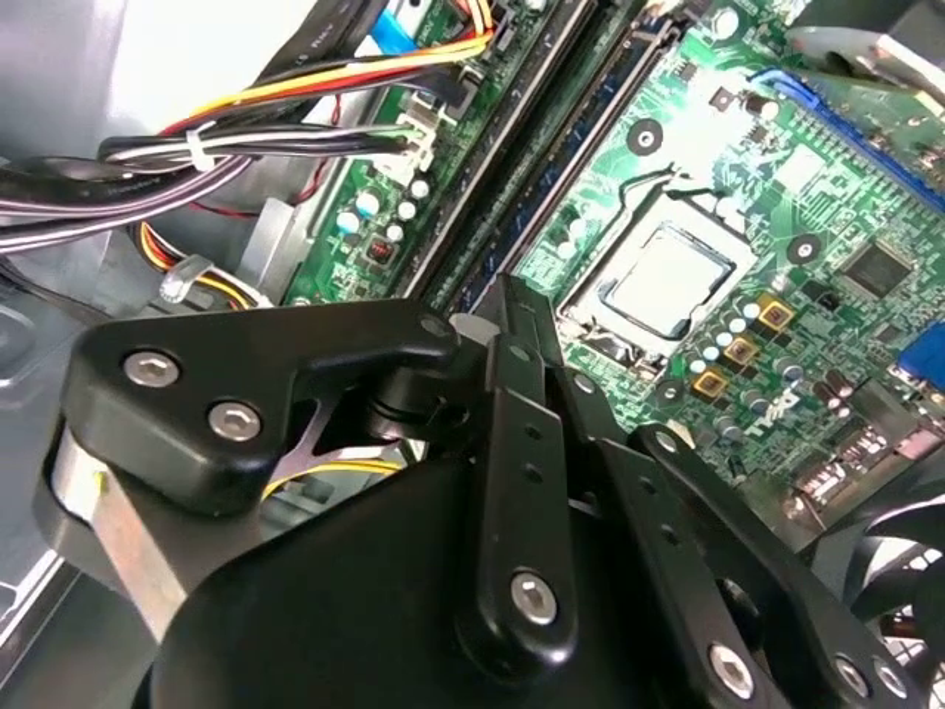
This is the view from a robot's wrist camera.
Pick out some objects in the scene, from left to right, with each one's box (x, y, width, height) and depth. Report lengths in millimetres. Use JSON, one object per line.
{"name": "bundled power cable", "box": [0, 0, 493, 254], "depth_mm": 133}
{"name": "bundled power cable", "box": [131, 223, 141, 87], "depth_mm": 193}
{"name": "green motherboard", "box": [517, 0, 428, 502], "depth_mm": 216}
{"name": "black cooling fan", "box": [843, 504, 102, 193], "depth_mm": 197}

